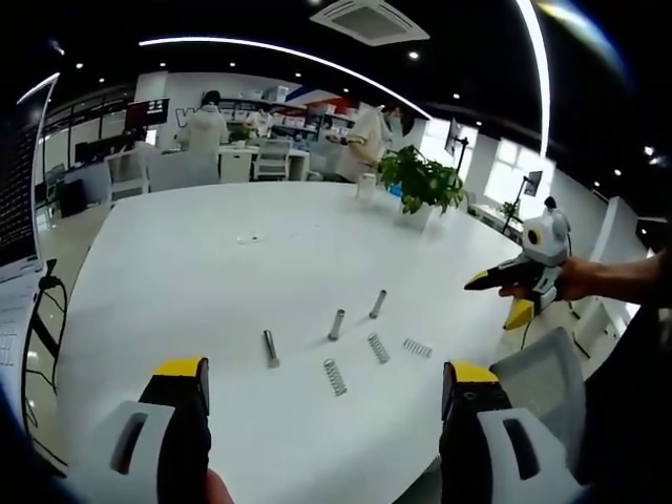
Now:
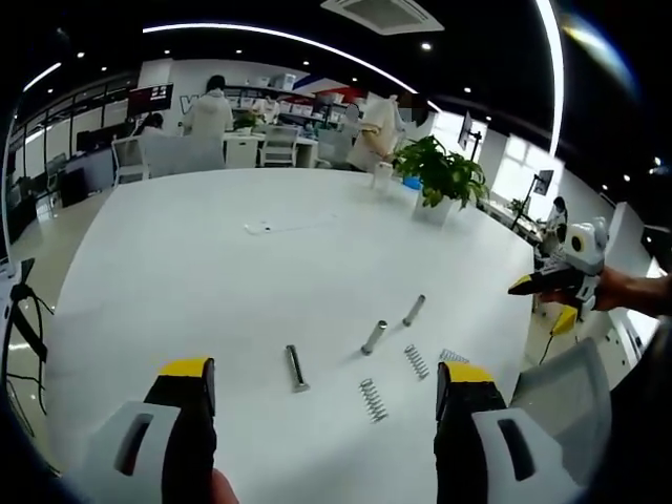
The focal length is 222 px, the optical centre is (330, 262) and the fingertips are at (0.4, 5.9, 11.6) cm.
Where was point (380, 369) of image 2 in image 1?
[344, 352]
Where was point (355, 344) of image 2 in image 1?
[323, 332]
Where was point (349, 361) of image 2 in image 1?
[316, 345]
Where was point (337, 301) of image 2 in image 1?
[310, 297]
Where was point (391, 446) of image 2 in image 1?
[349, 416]
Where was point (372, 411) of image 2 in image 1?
[333, 386]
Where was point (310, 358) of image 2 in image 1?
[282, 341]
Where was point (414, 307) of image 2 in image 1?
[377, 301]
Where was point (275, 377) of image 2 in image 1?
[253, 356]
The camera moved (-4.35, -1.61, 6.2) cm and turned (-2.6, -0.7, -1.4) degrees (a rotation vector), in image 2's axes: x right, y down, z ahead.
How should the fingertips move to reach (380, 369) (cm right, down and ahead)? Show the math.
Same point in image 1: (344, 352)
Lens distortion: too large to triangulate
Depth by eye ≈ 25.7 cm
Right of the camera ≈ 6.4 cm
Down from the camera ≈ 13.7 cm
From the fingertips = (right, down, depth) - fingertips = (6.4, 13.7, 25.7) - (0.4, 5.9, 11.6) = (6.0, 7.8, 14.1) cm
Between the fingers? no
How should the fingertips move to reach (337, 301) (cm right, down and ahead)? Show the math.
Same point in image 1: (310, 297)
Lens distortion: small
With the camera's turn undone = (310, 297) rotated by (2.6, 0.7, 1.4) degrees = (312, 286)
Shift in x = 312 - 337 = -25 px
Pixels from centre = 312 - 330 = -18 px
Depth = (focal length × move right - pixels from centre × move ahead) / shift = (222 × (-4.35) - (-18) × 6.2) / (-25) = (-965.7 - (-111.6)) / (-25) = -854.1 / (-25) = 34.2 cm
Right of the camera = (x - centre x) × depth / focal length = (337 - 330) × 34.2 / 222 = 1.1 cm
Down from the camera = (y - centre y) × depth / focal length = (301 - 262) × 34.2 / 222 = 6.0 cm
From the fingertips = (right, down, depth) - fingertips = (1.1, 6.0, 34.2) - (0.4, 5.9, 11.6) = (0.7, 0.1, 22.6) cm
Between the fingers? no
